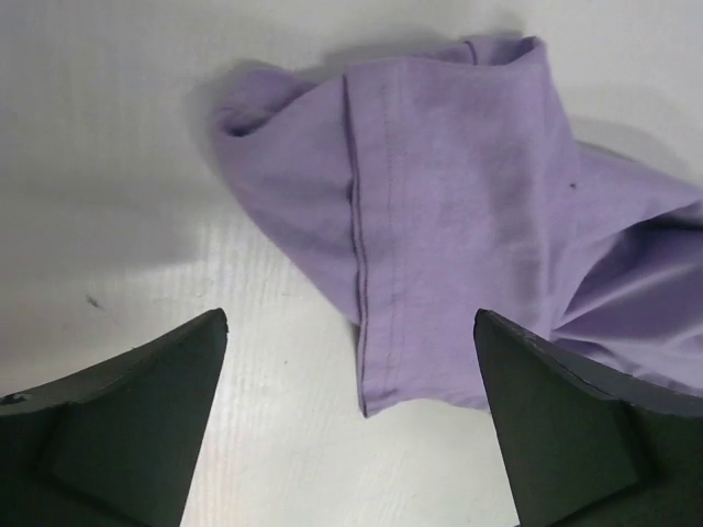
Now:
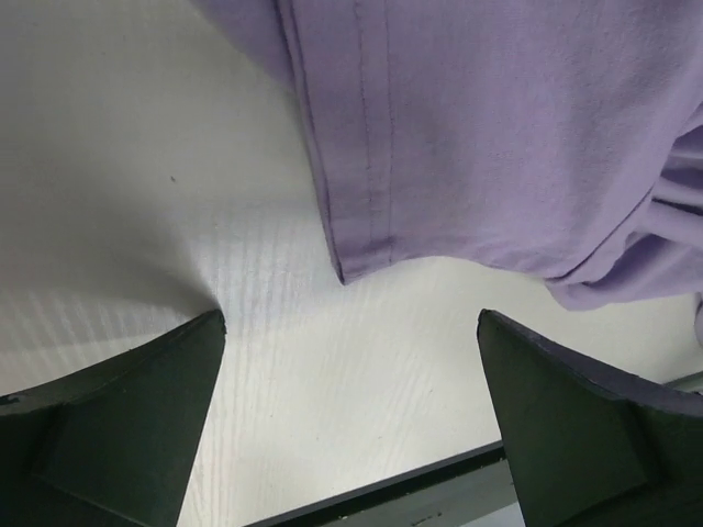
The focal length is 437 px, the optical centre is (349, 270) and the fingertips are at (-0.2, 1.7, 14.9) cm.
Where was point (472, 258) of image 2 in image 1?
[445, 400]
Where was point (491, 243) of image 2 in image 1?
[455, 391]
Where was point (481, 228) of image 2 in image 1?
[450, 382]
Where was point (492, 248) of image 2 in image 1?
[456, 395]
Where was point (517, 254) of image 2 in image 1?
[471, 398]
